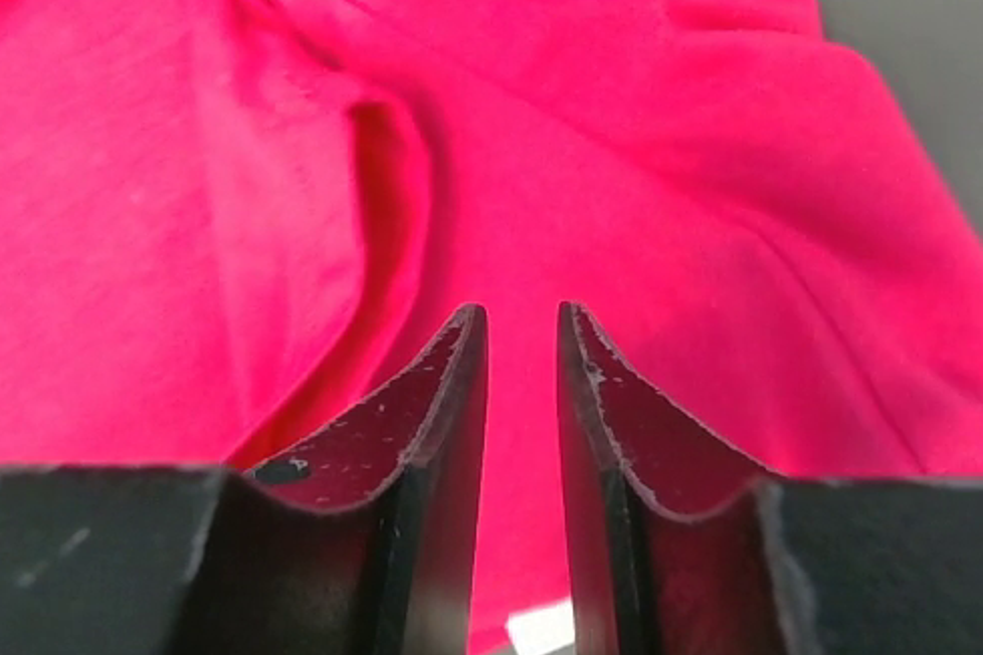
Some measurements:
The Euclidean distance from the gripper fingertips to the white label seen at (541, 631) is 9.3 centimeters.
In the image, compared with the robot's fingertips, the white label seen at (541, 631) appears lower.
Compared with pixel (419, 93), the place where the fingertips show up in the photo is lower.
